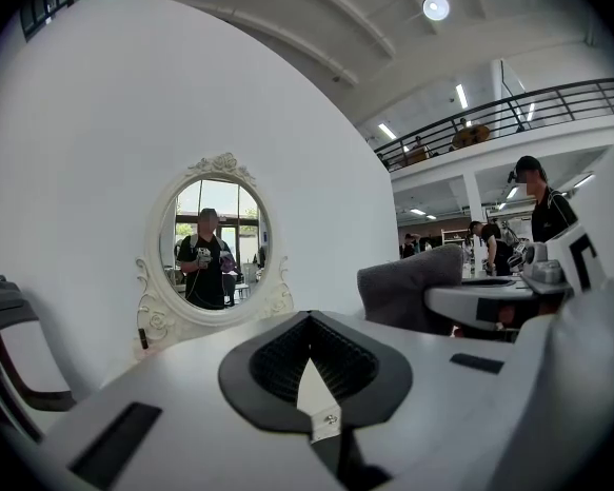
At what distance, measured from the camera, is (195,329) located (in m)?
0.490

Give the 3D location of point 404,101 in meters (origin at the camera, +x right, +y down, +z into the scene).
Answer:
(2.726, -3.957, 3.005)

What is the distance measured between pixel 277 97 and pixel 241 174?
24.72 inches

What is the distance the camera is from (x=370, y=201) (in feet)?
4.138

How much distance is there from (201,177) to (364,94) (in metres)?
5.214

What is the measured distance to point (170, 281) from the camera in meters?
0.484

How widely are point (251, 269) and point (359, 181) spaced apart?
104.3 centimetres

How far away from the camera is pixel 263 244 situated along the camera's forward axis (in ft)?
2.363

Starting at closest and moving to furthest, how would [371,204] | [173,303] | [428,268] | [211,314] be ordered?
[428,268] < [173,303] < [211,314] < [371,204]

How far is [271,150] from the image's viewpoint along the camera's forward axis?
71.4cm

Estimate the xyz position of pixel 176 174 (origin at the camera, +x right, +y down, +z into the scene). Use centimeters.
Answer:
(-49.5, -26.2, 47.0)

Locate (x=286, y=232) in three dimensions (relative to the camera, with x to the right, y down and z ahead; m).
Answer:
(-0.095, -0.062, 0.749)

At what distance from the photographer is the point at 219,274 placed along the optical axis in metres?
0.601

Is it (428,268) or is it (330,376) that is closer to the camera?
(330,376)

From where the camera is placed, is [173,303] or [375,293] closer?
[375,293]

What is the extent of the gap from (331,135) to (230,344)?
130.5 cm

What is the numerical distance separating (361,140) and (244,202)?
1.322 meters

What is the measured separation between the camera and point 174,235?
1.659 feet

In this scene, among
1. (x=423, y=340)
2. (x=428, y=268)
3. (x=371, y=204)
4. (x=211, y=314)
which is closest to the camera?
(x=423, y=340)

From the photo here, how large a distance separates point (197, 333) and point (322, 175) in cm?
101.5

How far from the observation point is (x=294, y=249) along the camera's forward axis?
769 mm

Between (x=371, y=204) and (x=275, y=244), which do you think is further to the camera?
(x=371, y=204)

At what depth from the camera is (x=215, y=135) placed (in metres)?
0.548
